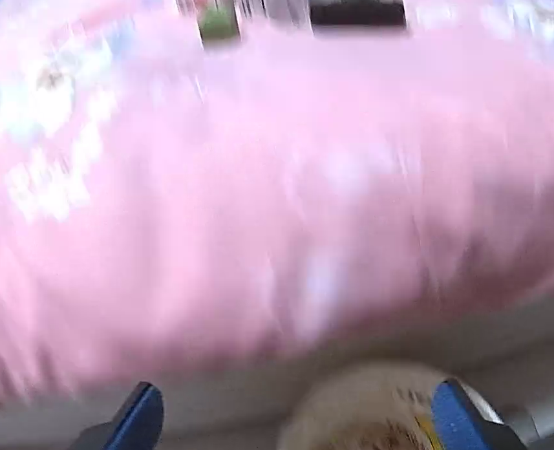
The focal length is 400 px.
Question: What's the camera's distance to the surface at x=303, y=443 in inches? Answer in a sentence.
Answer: In this image, the depth of the surface at x=303, y=443 is roughly 16.0 in.

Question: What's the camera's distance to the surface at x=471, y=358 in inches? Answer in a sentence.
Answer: In this image, the depth of the surface at x=471, y=358 is roughly 22.7 in.

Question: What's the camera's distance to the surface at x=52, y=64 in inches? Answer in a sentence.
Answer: In this image, the depth of the surface at x=52, y=64 is roughly 15.0 in.

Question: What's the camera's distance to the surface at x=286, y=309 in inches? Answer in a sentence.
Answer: In this image, the depth of the surface at x=286, y=309 is roughly 7.0 in.

